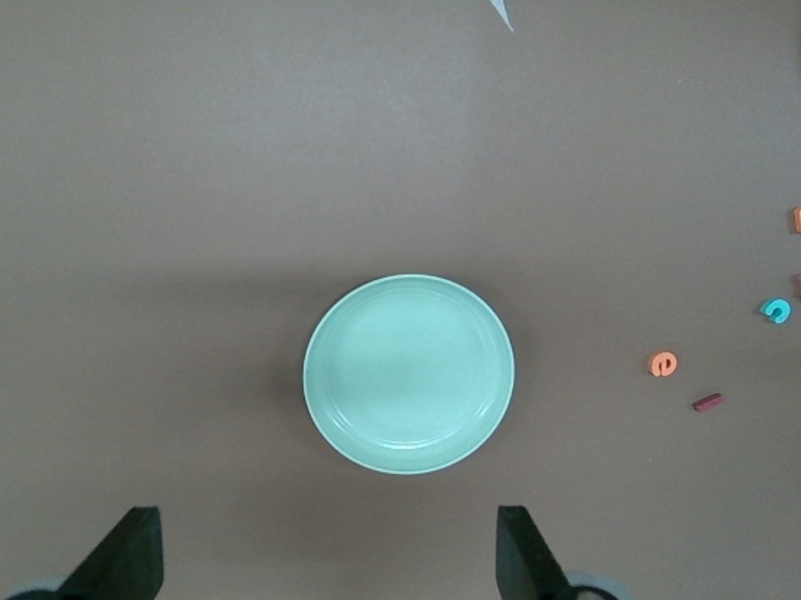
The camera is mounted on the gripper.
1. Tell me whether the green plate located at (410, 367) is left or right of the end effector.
Right, as far as I can tell.
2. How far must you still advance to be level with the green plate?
The green plate is 384 mm ahead.
